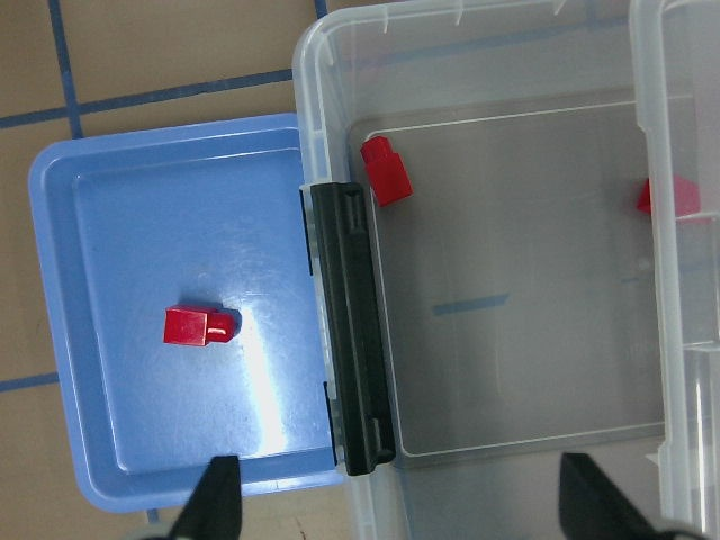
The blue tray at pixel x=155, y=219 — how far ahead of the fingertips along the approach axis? 32.7cm
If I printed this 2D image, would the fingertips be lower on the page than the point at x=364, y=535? no
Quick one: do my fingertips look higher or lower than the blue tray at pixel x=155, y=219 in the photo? lower
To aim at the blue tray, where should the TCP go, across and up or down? 20.3cm to the left, 7.1cm up
